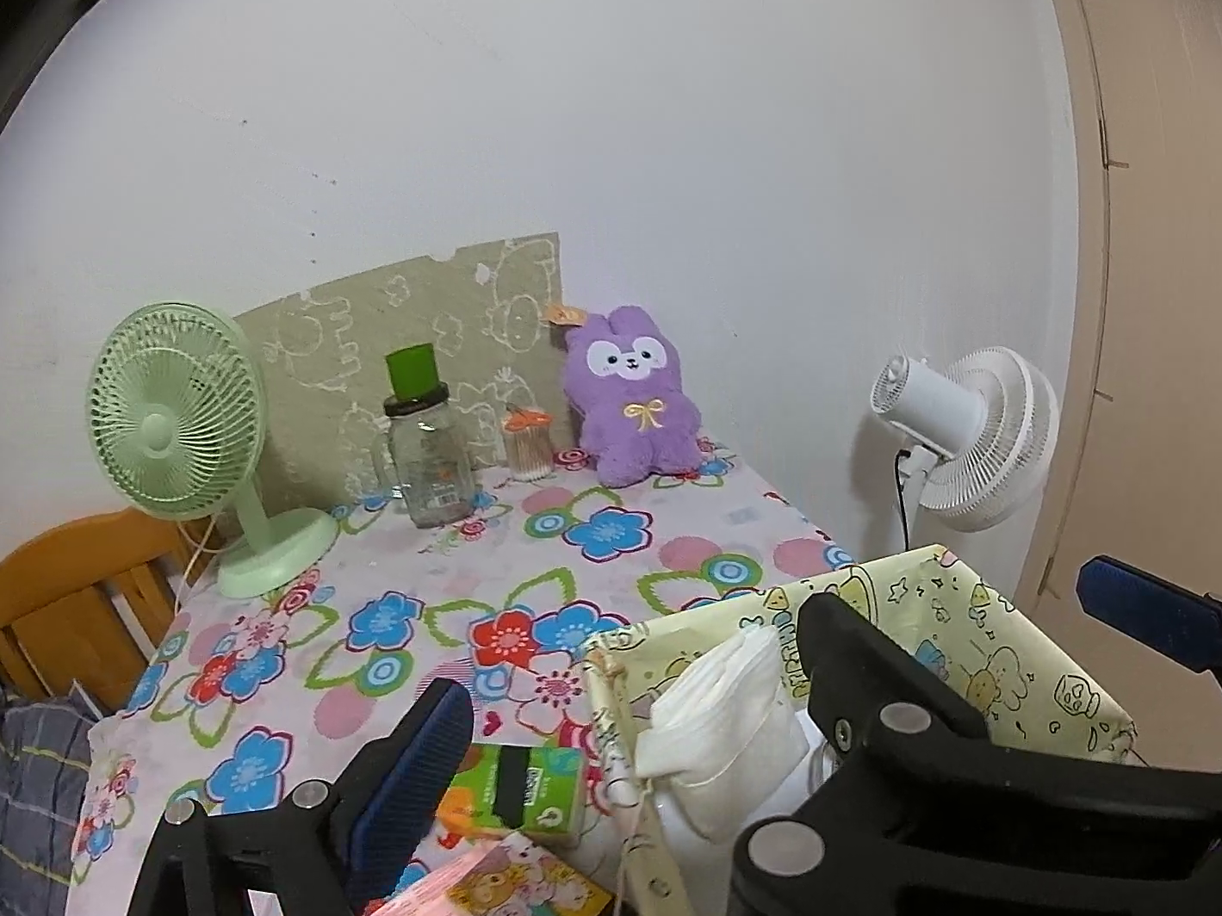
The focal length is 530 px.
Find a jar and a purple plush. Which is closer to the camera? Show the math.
Jar: pixel (420, 457), depth: about 48.3 cm
Purple plush: pixel (621, 379), depth: about 55.6 cm
Comparison: 48.3 < 55.6
Closer to the camera: jar
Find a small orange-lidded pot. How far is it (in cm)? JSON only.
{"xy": [525, 426], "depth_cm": 54.9}
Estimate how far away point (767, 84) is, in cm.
51.8
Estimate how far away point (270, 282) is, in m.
0.44
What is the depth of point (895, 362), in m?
0.67
